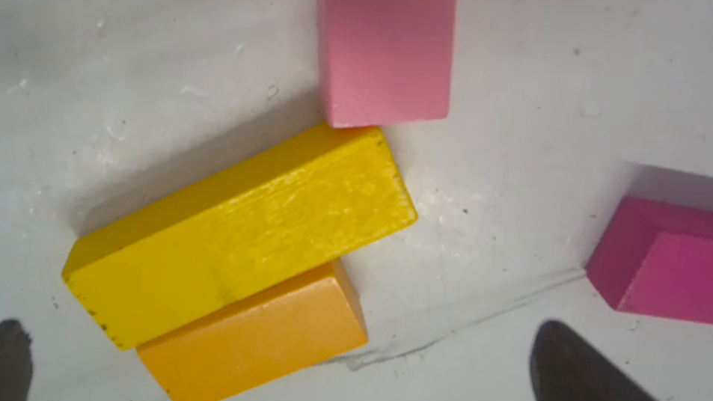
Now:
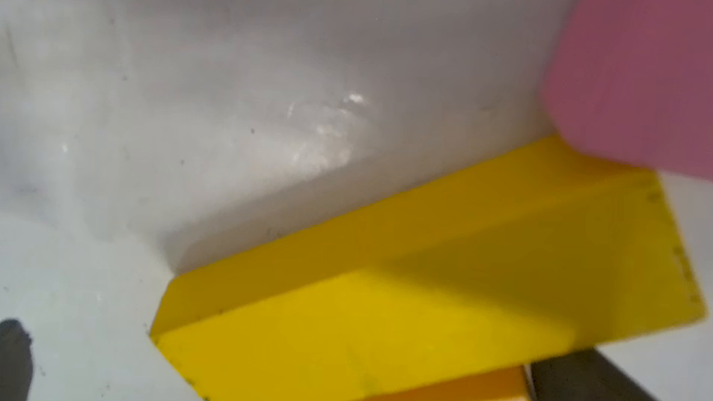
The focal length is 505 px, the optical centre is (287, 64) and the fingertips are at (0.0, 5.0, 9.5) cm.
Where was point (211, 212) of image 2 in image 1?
[99, 188]
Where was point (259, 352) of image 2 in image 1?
[142, 279]
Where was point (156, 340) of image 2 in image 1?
[67, 278]
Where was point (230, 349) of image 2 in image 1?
[120, 280]
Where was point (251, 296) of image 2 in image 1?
[132, 235]
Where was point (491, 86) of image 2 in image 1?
[273, 72]
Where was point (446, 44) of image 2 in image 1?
[241, 49]
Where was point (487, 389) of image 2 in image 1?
[307, 279]
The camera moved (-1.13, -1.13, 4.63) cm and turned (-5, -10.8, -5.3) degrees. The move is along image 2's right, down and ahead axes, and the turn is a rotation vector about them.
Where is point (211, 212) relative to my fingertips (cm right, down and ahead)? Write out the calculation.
Match in image 1: (99, 188)
Lens distortion: small
Corrected for the turn = (99, 188) rotated by (5, 10.8, 5.3) degrees = (196, 125)
Shift in y = 125 − 212 = -87 px
Pixels from centre = 125 − 64 = 61 px
Depth = (focal length × move down − pixels from centre × move ahead) / shift = (505 × (-1.13) − 61 × 4.63) / (-87) = (-570.65 − 282.43) / (-87) = -853.08 / (-87) = 9.8 cm
Right of the camera ≈ -1.5 cm
Down from the camera ≈ 2.7 cm
From the fingertips = (right, down, depth) − fingertips = (-1.5, 2.7, 9.8) − (0.0, 5.0, 9.5) = (-1.5, -2.3, 0.3) cm
Is that point where the fingertips would close? no
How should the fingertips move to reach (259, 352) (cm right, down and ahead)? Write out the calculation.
Match in image 1: (142, 279)
Lens distortion: small
Corrected for the turn = (142, 279) rotated by (5, 10.8, 5.3) degrees = (228, 213)
Shift in y = 213 − 352 = -139 px
Pixels from centre = 213 − 64 = 149 px
Depth = (focal length × move down − pixels from centre × move ahead) / shift = (505 × (-1.13) − 149 × 4.63) / (-139) = (-570.65 − 689.87) / (-139) = -1260.52 / (-139) = 9.1 cm
Right of the camera ≈ -0.5 cm
Down from the camera ≈ 4.9 cm
From the fingertips = (right, down, depth) − fingertips = (-0.5, 4.9, 9.1) − (0.0, 5.0, 9.5) = (-0.5, -0.1, -0.4) cm
Is that point where the fingertips would close? yes
